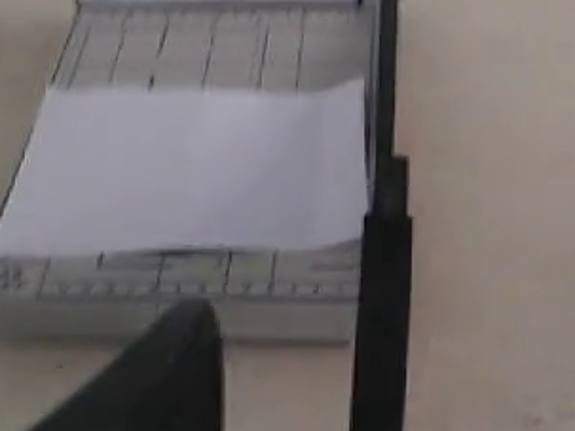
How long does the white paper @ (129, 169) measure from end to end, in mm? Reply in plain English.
The estimated length of the white paper @ (129, 169) is 168 mm.
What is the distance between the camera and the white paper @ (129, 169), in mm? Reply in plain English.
Along the camera's viewing axis, the white paper @ (129, 169) is 459 mm out.
